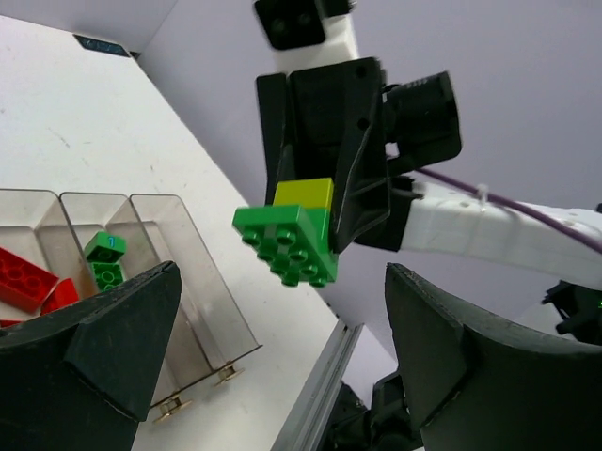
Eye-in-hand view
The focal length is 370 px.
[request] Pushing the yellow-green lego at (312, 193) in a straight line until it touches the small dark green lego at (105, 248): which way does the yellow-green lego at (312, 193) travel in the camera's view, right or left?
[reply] left
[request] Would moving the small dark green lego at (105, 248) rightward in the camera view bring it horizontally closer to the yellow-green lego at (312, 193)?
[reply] yes
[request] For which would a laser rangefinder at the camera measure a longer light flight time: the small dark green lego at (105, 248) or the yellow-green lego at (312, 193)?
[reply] the small dark green lego
